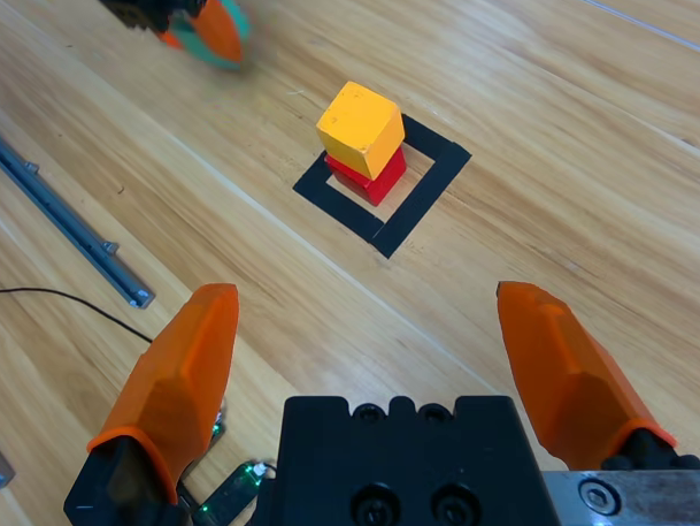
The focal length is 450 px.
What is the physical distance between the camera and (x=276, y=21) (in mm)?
419

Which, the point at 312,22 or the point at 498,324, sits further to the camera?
the point at 312,22

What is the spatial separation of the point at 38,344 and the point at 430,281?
0.346 m

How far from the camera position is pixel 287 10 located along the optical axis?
0.419 metres

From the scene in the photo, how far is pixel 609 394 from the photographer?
3.71 inches

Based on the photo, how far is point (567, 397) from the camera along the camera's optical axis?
10.4 centimetres

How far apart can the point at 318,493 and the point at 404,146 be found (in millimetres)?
323

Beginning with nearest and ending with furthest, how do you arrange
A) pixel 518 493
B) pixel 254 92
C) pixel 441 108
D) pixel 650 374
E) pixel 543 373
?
pixel 518 493 < pixel 543 373 < pixel 650 374 < pixel 441 108 < pixel 254 92

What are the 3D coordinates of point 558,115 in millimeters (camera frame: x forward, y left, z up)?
(337, -156, 110)

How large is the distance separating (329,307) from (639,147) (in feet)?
0.822

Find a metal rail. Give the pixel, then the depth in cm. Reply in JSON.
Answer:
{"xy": [64, 214], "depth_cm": 40.4}

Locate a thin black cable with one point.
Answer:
(54, 291)

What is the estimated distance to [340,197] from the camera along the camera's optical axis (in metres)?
0.361

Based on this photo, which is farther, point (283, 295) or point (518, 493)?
point (283, 295)

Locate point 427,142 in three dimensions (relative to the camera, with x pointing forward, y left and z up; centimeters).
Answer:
(35.6, -6.0, 9.5)

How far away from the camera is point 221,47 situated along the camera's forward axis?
1.154 feet

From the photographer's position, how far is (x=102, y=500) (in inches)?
2.87

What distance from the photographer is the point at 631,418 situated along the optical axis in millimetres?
88

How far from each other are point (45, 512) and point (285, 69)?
0.420 metres
